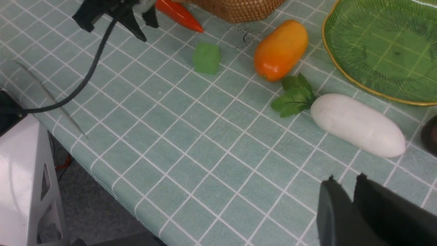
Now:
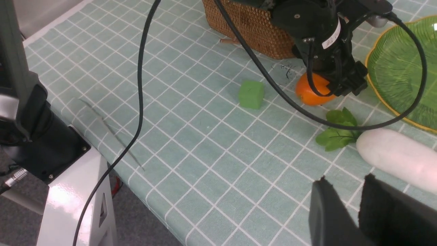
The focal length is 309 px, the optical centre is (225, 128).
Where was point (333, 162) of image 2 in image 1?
[287, 128]
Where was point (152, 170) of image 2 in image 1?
[97, 138]
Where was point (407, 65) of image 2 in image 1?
[362, 32]
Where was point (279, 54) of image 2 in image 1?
[234, 17]
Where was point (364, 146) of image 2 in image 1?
[318, 111]
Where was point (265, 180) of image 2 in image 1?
[220, 147]
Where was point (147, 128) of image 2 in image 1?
[91, 93]
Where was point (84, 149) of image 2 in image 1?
[20, 115]
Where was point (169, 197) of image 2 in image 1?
[116, 167]
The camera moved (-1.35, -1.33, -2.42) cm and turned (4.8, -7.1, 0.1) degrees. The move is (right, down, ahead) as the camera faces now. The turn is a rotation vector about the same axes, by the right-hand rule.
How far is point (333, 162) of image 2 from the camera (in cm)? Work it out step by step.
Same point in image 1: (287, 128)
Lens distortion: small
With the camera's turn undone = (287, 128) rotated by (-4.8, 7.1, -0.1) degrees = (328, 154)
Disparity in y = 154 - 162 = -8 px, too small to triangulate
Depth ≈ 46.1 cm
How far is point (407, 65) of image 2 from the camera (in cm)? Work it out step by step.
Same point in image 1: (362, 32)
Lens distortion: small
With the camera's turn undone = (362, 32) rotated by (-4.8, 7.1, -0.1) degrees = (407, 54)
Disparity in y = 54 - 65 = -11 px
Pixels from centre = 54 - 128 = -74 px
Depth = (focal length * move down - pixels from centre * move ahead) / disparity = (309 * (-1.33) - (-74) * (-2.42)) / (-11) = (-410.97 - 179.08) / (-11) = -590.05 / (-11) = 53.6 cm
